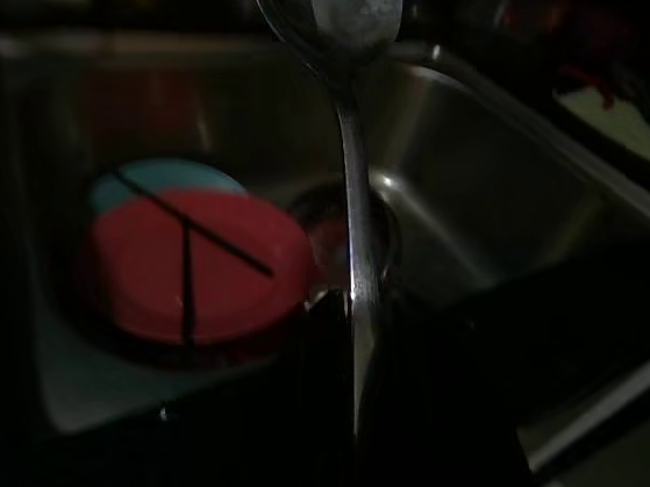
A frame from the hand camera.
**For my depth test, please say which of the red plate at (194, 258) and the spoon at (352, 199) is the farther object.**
the red plate

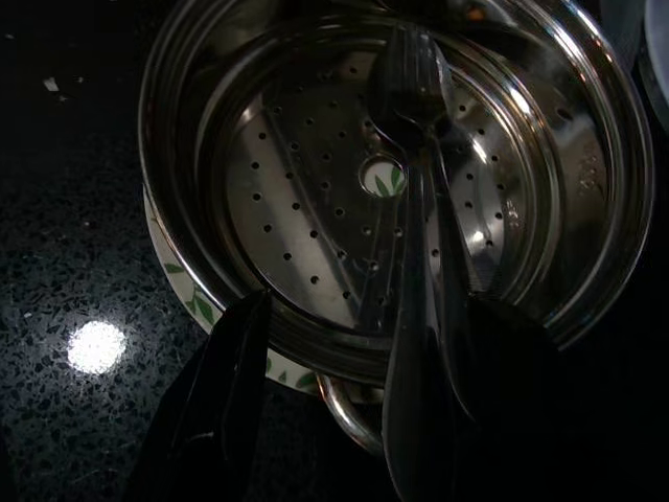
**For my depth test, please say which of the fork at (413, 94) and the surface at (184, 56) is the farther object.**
the fork at (413, 94)

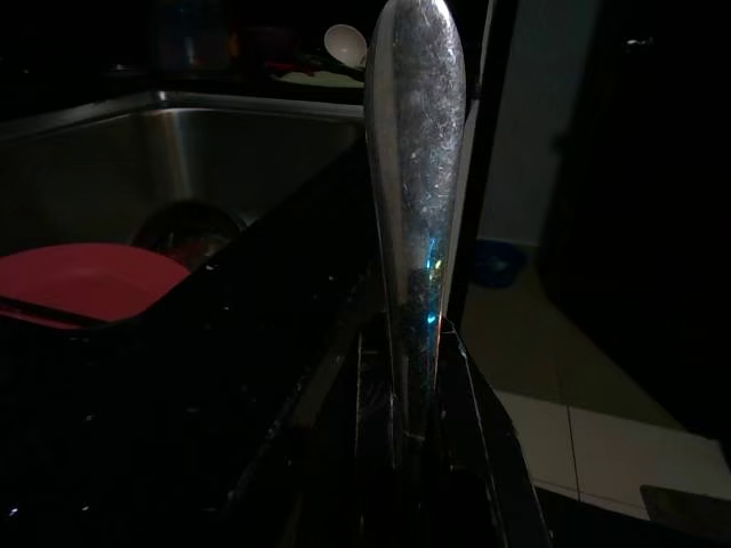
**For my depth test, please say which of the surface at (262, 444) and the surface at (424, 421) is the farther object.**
the surface at (262, 444)

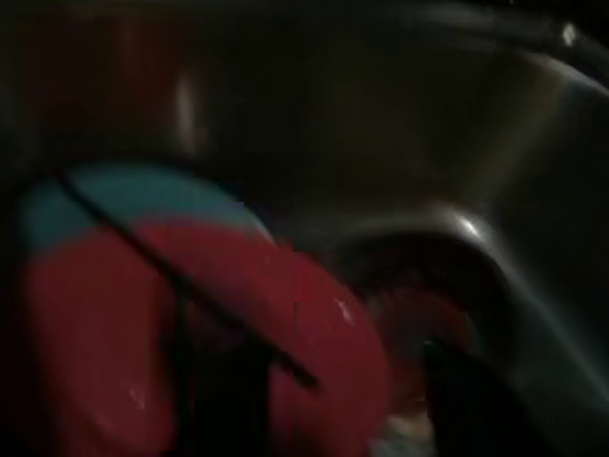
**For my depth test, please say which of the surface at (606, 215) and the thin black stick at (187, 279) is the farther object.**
the surface at (606, 215)

